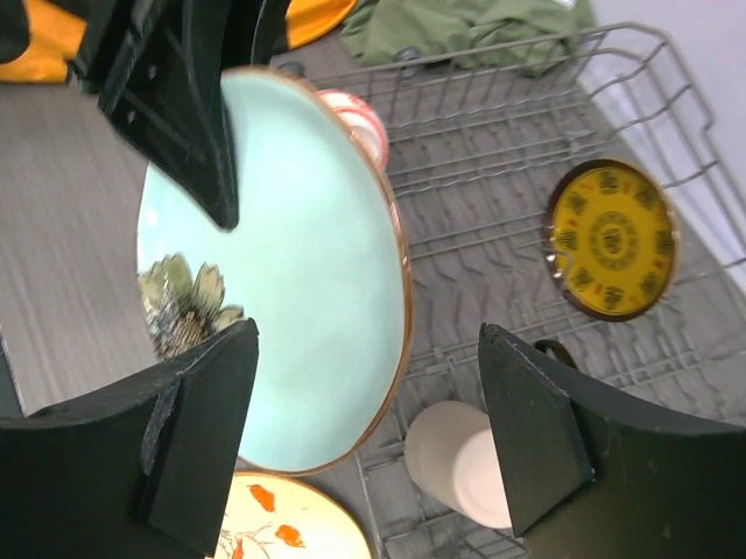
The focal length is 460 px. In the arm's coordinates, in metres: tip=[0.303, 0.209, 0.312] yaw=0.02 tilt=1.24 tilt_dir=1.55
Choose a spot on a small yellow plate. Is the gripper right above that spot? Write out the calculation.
Small yellow plate: at (612, 235)
Spot straight below the gripper: (354, 366)
Error right in the picture ≈ 0.246 m
Error up in the picture ≈ 0.152 m
Picture right, in the arm's axes = (cos(yaw), sin(yaw)) = (cos(0.02), sin(0.02)) = (1.000, 0.020)
Picture up, in the arm's axes = (-sin(yaw), cos(yaw)) = (-0.020, 1.000)
Move = error right * picture right + error up * picture up = 0.246 * (1.000, 0.020) + 0.152 * (-0.020, 1.000) = (0.243, 0.157) m
Target = tip + move = (0.303, 0.209) + (0.243, 0.157) = (0.546, 0.366) m
Length of the move = sqrt(0.243^2 + 0.157^2) = 0.289 m
Lined up (within 0.02 m)? 0.289 >= 0.02, so no
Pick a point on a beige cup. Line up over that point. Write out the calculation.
Beige cup: at (449, 445)
Spot straight below the gripper: (354, 366)
Error right in the picture ≈ 0.073 m
Error up in the picture ≈ -0.031 m
Picture right, in the arm's axes = (cos(yaw), sin(yaw)) = (cos(0.02), sin(0.02)) = (1.000, 0.020)
Picture up, in the arm's axes = (-sin(yaw), cos(yaw)) = (-0.020, 1.000)
Move = error right * picture right + error up * picture up = 0.073 * (1.000, 0.020) + (-0.031) * (-0.020, 1.000) = (0.074, -0.030) m
Target = tip + move = (0.303, 0.209) + (0.074, -0.030) = (0.377, 0.179) m
Length of the move = sqrt(0.074^2 + (-0.030)^2) = 0.080 m
Lined up before moving (within 0.02 m)? 0.080 >= 0.02, so no
